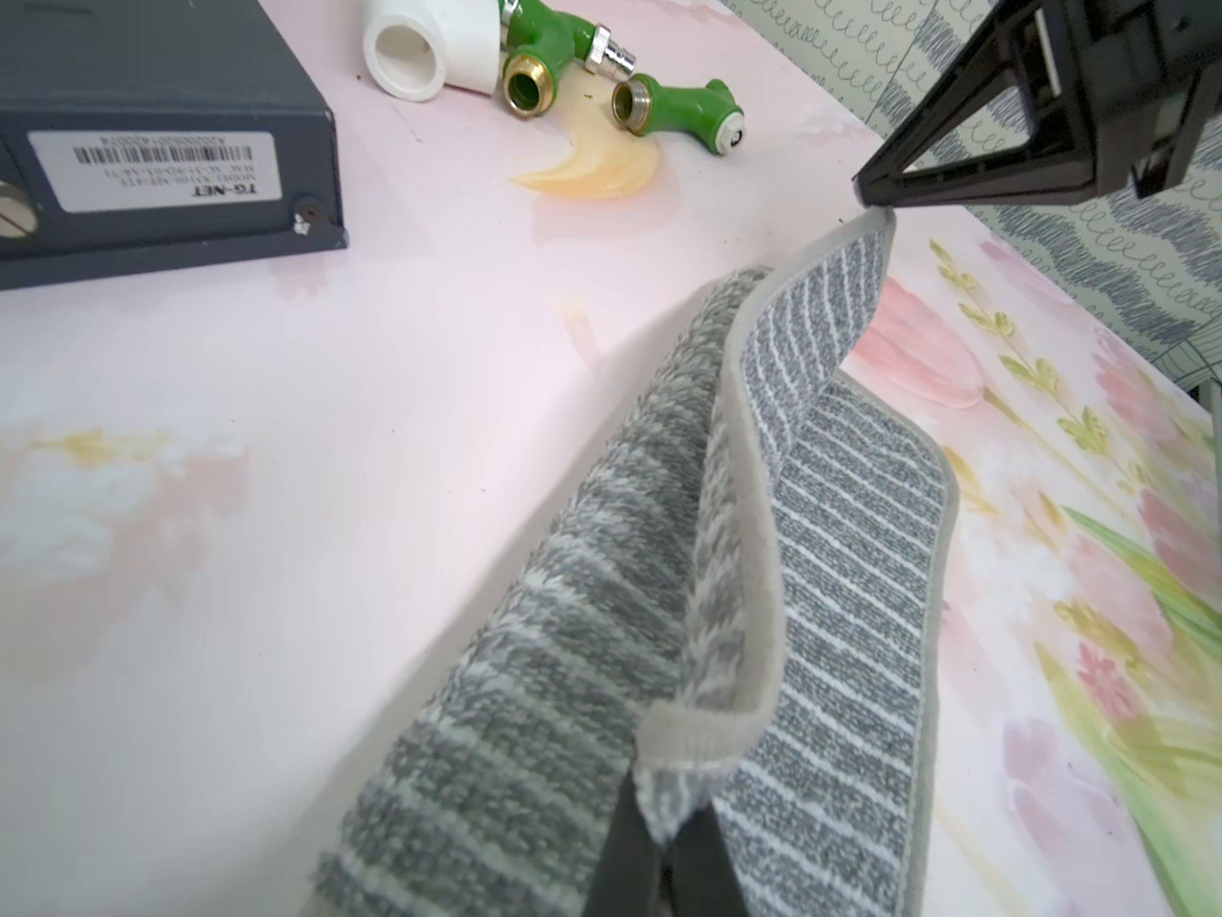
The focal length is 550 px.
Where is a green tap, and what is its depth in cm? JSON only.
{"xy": [649, 106], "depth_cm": 28.9}
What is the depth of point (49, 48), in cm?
12.6
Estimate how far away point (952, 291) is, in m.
0.35
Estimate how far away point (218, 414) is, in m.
0.14
